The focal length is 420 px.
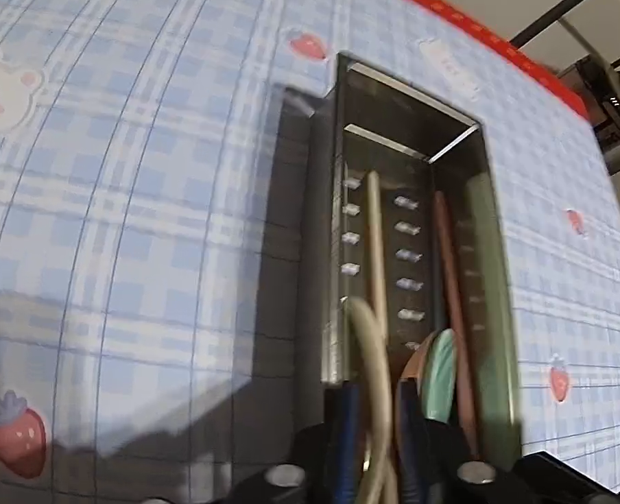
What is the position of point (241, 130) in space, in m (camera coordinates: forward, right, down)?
(0.199, -0.034, -0.059)

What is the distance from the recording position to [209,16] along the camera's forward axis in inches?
8.62

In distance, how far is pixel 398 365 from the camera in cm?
18.4

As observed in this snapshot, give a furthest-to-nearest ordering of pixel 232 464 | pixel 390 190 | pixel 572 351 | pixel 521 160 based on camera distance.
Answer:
1. pixel 521 160
2. pixel 572 351
3. pixel 390 190
4. pixel 232 464

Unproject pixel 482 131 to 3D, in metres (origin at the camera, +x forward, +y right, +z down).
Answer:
(0.221, 0.096, -0.071)

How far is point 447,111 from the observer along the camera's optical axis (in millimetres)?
215

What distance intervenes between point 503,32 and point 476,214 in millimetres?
1261

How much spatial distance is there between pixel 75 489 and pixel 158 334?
0.217 ft

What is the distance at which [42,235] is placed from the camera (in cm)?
14.0

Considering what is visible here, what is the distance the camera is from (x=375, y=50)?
275 millimetres

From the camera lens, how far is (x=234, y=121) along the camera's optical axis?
0.652ft

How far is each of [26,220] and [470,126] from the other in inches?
8.84

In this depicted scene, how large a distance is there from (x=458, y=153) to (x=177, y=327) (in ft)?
0.584

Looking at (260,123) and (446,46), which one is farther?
(446,46)

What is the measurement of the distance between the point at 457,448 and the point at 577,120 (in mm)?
495

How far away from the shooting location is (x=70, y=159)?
0.156 m

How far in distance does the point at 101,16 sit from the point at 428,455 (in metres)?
0.249

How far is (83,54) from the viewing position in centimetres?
17.5

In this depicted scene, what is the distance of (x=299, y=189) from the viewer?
20.0 centimetres

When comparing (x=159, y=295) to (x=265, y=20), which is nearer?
(x=159, y=295)

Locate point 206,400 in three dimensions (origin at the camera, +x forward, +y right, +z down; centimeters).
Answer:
(14.6, -3.9, 5.3)

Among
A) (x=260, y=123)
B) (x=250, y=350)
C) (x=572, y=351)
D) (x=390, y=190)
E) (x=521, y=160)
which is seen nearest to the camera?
(x=250, y=350)

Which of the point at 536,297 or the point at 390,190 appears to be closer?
the point at 390,190
